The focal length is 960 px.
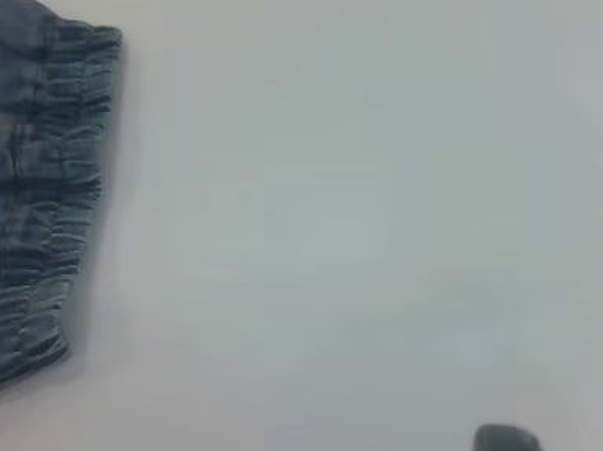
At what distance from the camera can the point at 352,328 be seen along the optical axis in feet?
1.485

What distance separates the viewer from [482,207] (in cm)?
48.4

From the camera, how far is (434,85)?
53.2 centimetres

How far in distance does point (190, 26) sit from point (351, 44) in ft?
0.318

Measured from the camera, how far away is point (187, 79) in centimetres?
55.0

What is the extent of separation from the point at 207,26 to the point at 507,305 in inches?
9.84

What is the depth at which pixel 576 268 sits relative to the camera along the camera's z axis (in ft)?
1.506

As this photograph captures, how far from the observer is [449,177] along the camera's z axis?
1.629ft

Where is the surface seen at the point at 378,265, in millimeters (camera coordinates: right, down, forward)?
(38, 20, 471)

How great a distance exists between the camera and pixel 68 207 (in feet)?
1.651

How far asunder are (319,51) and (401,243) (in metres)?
0.140

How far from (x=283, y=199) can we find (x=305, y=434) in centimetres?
12.9

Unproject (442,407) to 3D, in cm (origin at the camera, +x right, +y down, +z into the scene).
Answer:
(6.3, 8.2, 42.6)

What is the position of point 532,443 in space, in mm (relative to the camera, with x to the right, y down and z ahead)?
(100, 95, 411)

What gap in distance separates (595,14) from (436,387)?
25.4 cm

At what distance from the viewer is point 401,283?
1.522ft

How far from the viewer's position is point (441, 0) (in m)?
0.568

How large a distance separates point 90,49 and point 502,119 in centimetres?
23.8
